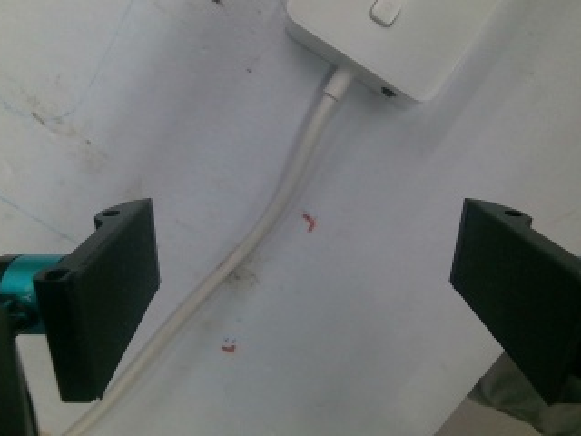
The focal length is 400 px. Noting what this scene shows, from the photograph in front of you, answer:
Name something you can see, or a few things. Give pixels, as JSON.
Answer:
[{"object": "cord", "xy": [285, 195]}]

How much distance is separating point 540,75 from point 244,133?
166mm

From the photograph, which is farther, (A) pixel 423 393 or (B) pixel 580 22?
(A) pixel 423 393

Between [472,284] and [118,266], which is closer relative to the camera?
[118,266]

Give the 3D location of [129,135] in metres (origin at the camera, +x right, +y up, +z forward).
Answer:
(-0.095, 0.049, 0.228)

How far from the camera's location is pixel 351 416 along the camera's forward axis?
257 millimetres

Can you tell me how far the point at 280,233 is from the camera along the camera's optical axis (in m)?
0.237

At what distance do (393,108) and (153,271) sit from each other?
168 millimetres

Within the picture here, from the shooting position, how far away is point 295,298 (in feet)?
0.799

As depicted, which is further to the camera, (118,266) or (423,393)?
(423,393)

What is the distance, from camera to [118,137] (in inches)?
8.99

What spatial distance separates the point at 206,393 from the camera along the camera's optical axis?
25.5 cm

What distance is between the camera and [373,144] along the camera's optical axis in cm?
22.8

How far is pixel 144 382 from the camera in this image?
0.254 m

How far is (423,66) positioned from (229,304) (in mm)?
171

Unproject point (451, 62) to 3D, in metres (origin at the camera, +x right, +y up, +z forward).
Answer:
(0.077, 0.074, 0.192)

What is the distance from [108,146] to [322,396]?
0.206 metres

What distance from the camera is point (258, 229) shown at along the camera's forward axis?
234 millimetres
